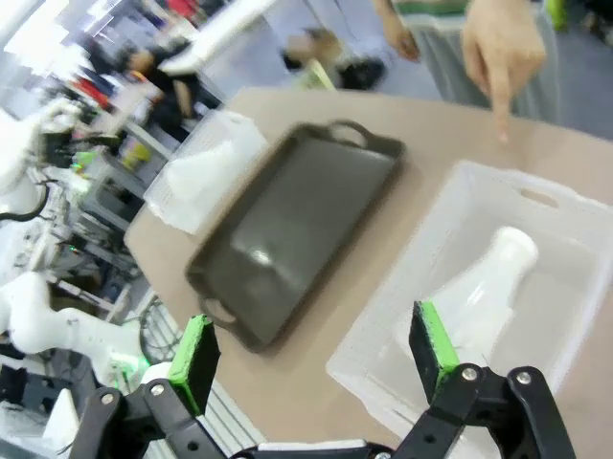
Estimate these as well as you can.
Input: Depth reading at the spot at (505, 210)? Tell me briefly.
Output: Approximately 39.0 centimetres.
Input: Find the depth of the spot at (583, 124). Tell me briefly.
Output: Estimated at 117.2 centimetres.
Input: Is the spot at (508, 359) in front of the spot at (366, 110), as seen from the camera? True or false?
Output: True.
